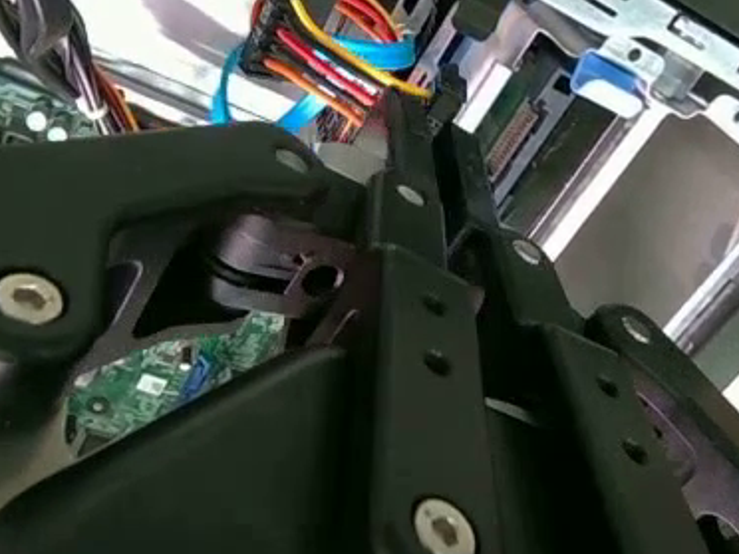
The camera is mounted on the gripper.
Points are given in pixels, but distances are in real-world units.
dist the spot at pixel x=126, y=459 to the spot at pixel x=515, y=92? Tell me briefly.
Straight line: 0.153 m.
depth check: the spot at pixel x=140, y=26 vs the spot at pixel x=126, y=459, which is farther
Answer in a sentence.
The spot at pixel x=140, y=26 is further away.
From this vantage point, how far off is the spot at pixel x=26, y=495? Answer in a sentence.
It's about 0.062 m away.
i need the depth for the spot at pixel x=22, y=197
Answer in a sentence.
That's 0.079 m.
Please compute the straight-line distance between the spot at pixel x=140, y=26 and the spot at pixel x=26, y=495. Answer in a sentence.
I get 0.284 m.
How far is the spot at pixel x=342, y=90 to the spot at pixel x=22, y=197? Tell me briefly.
roughly 0.119 m
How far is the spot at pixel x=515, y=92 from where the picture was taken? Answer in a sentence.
I'd estimate 0.195 m.
